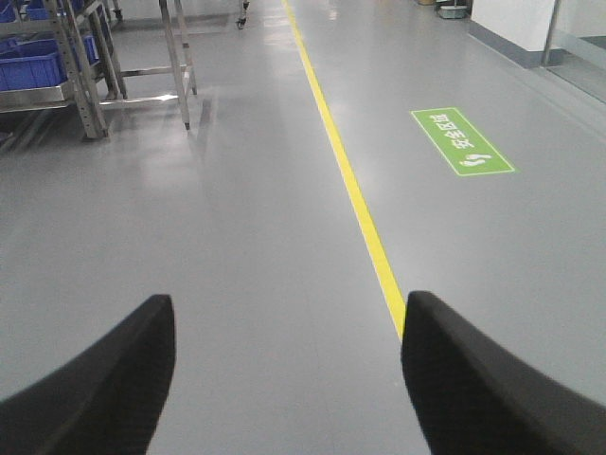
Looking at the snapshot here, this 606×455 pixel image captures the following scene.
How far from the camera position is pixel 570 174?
2.06 metres

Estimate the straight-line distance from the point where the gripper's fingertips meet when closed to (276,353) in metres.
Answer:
1.28

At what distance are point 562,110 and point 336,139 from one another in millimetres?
1293

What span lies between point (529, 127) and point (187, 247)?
1864 mm

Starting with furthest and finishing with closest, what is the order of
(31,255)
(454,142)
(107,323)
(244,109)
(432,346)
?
(244,109) → (454,142) → (31,255) → (107,323) → (432,346)

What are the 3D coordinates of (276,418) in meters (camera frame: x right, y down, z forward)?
(-0.036, 0.528, 1.179)

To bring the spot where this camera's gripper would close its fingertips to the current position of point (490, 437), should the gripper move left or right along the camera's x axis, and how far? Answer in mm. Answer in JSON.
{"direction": "right", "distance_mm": 32}

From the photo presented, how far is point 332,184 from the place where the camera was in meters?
2.09

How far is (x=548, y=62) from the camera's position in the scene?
3178 mm

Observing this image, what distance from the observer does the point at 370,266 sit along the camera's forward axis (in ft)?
5.33

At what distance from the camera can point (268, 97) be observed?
3006mm

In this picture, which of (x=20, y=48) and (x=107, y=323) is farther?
(x=20, y=48)

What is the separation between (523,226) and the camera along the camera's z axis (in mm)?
1773

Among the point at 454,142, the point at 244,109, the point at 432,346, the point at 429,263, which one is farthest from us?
the point at 244,109

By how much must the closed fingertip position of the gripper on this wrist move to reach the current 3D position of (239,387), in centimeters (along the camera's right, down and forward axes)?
(-12.8, 41.0, 103.1)

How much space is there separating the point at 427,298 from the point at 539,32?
11.784 feet

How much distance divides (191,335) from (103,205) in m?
0.91

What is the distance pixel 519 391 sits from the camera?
7.6cm

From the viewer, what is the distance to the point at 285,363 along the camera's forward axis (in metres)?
1.31

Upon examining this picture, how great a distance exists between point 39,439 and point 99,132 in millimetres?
2795

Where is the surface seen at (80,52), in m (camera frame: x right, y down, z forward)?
(-1.068, -0.786, 2.398)

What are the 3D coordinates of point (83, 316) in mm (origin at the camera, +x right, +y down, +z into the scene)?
(-664, 348, 1511)

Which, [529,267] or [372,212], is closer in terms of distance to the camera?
[529,267]

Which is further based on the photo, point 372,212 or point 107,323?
point 372,212

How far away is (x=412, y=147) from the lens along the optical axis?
2336 millimetres

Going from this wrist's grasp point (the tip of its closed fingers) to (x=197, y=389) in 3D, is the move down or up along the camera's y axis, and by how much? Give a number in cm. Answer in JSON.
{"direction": "down", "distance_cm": 40.1}

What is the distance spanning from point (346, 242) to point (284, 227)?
25.4 centimetres
